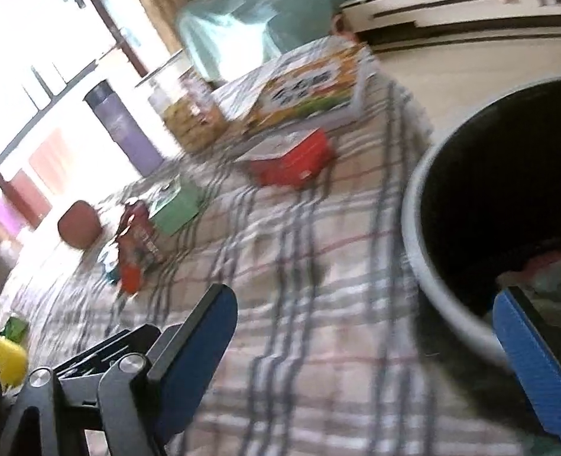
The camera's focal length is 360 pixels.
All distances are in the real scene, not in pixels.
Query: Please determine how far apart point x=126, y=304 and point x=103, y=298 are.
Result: They're about 62 mm apart.
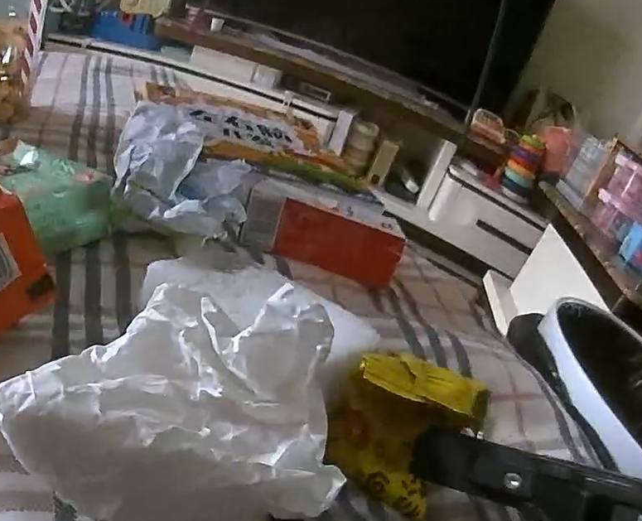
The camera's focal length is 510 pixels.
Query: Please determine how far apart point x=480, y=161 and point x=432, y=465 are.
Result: They're about 1639 mm apart.
